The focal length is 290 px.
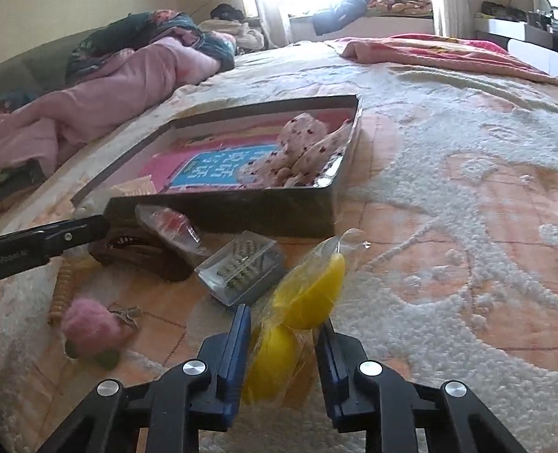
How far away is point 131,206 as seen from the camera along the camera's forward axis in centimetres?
22.1

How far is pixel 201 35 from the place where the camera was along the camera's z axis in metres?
1.006

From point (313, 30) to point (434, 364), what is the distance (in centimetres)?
289.4

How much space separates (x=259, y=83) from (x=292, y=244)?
60.0cm

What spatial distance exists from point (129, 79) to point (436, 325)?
0.948m

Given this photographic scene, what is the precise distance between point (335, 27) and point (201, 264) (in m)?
2.787

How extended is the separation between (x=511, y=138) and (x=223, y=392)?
382 millimetres

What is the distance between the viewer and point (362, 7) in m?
1.993

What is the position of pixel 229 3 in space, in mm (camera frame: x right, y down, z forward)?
(-466, -2136, 2099)

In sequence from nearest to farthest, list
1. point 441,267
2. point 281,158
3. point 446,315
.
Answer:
point 446,315, point 441,267, point 281,158

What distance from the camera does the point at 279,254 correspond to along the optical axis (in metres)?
0.160

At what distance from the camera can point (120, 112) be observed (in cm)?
71.5

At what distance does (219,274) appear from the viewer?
0.153 metres

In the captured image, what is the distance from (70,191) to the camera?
423 millimetres

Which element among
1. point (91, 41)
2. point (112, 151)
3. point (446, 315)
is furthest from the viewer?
point (91, 41)

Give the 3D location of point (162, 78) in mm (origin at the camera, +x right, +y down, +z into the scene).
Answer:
(-378, -486, 790)

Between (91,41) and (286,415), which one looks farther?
(91,41)

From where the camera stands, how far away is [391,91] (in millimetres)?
445

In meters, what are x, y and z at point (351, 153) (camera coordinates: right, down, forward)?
(0.061, -0.062, 0.233)

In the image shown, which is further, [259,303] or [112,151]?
[112,151]

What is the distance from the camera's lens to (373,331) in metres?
0.124

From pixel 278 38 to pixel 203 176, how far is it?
2.516 metres

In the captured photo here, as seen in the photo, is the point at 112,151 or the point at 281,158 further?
the point at 112,151
